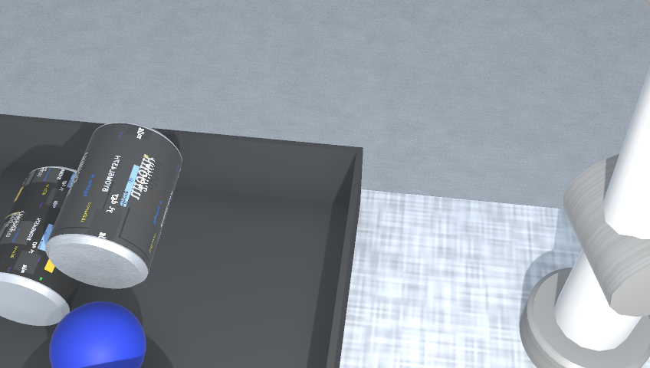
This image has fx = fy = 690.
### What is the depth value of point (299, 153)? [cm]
58

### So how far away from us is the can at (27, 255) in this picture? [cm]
51

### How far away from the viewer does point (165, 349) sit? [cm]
54

